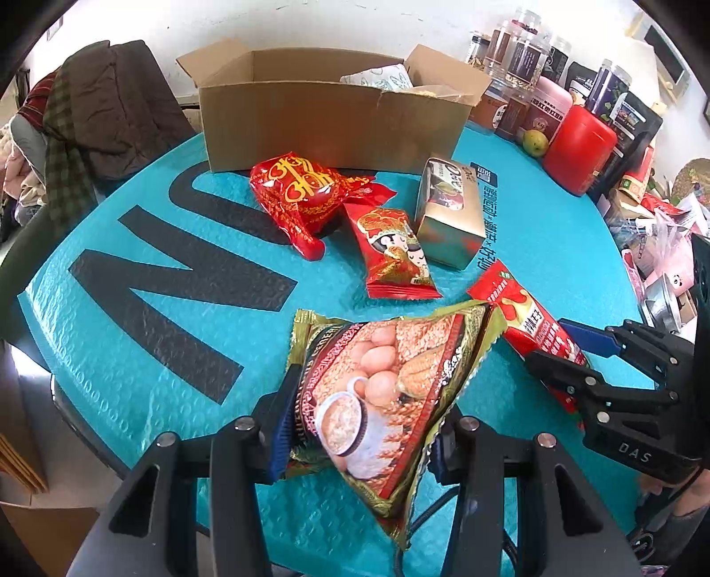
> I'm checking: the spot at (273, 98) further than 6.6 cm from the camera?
Yes
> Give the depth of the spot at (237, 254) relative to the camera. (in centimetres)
16.7
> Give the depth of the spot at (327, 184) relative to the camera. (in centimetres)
15.7
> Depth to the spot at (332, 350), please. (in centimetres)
9.7
